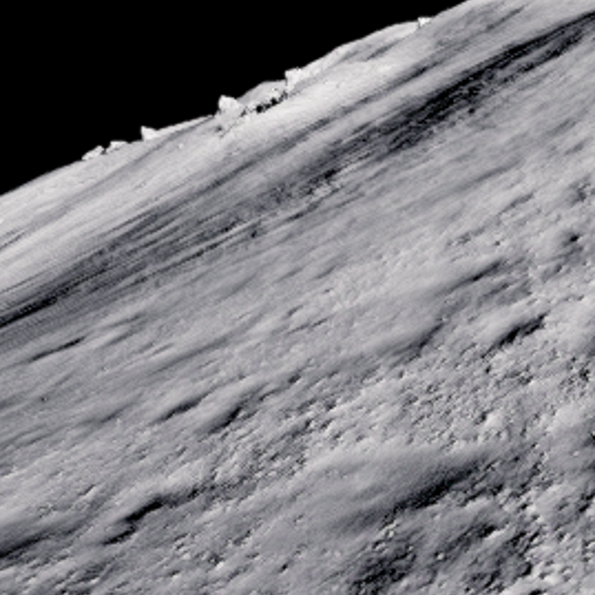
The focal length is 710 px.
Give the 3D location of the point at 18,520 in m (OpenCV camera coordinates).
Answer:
(-2.66, 2.11, 7.80)

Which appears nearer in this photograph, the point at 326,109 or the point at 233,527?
the point at 233,527

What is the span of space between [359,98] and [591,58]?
2640 cm

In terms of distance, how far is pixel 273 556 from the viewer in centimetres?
545

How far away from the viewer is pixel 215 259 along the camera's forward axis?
54.2 ft

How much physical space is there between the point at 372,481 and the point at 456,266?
14.3ft

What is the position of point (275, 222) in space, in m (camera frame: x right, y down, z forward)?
(-0.47, -1.94, 17.56)

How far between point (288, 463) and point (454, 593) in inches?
103

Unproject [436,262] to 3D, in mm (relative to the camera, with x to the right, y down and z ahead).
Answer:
(2018, -538, 9951)

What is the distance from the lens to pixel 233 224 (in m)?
20.8

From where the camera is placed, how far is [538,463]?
5.25 metres

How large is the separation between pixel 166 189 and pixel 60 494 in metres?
34.7

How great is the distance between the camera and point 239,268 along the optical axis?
14339 millimetres

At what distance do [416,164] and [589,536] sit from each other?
1263cm

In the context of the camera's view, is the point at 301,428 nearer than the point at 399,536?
No

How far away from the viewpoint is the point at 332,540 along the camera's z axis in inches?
210

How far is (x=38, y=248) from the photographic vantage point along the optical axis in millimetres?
41455

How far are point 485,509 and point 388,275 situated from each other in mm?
5582

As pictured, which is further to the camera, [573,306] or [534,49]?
[534,49]

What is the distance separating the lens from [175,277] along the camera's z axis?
16.6 metres

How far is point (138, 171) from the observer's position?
48507 millimetres

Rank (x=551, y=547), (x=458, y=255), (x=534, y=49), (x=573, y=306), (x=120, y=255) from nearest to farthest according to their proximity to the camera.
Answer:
(x=551, y=547) → (x=573, y=306) → (x=458, y=255) → (x=534, y=49) → (x=120, y=255)

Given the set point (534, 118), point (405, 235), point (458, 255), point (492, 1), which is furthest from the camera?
point (492, 1)
